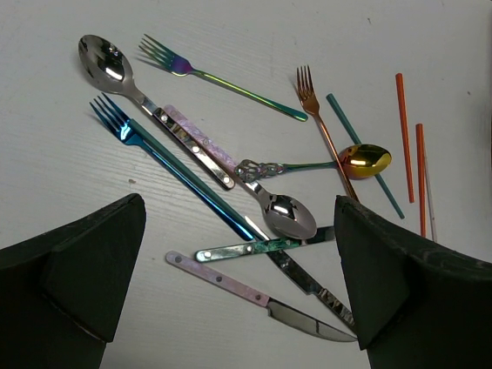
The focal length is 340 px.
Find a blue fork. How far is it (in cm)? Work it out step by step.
Location: (126, 129)
Edges: (94, 101), (252, 239)
Span in the image = sqrt((252 - 94)**2 + (239 - 101)**2) = 210 px
Physical span ~ 21.2 cm
Depth = focal length * physical span / span in the image = 340 * 21.2 / 210 = 34.3 cm
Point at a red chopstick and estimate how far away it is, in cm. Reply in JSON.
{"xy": [399, 77], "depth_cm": 49.4}
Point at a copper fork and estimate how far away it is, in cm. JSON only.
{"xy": [306, 94], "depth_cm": 43.0}
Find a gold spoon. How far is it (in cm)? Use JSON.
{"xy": [364, 160], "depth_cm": 41.3}
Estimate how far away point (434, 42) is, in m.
0.54
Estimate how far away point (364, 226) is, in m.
0.11
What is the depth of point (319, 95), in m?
0.44
